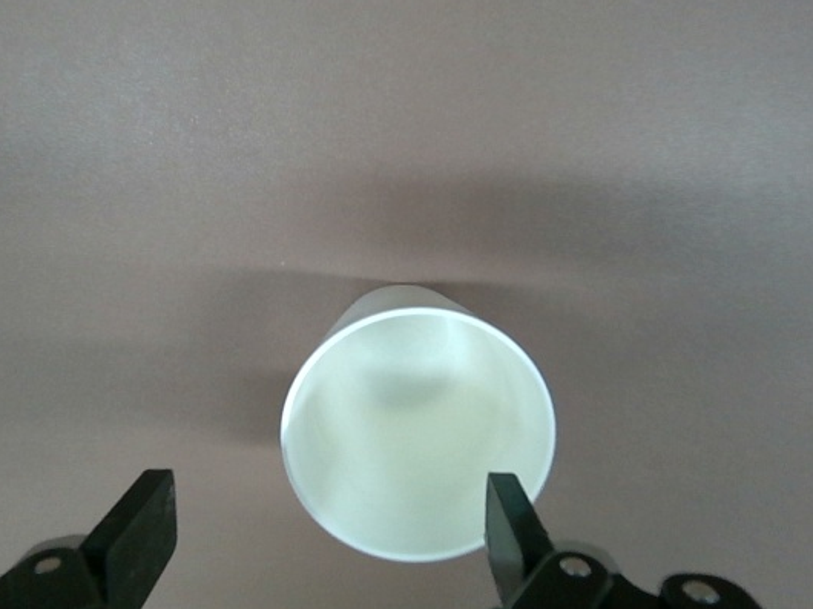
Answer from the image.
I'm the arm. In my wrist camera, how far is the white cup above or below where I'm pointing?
Up: 0.008 metres.
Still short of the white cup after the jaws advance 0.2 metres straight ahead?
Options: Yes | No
No
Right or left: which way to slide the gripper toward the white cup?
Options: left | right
right
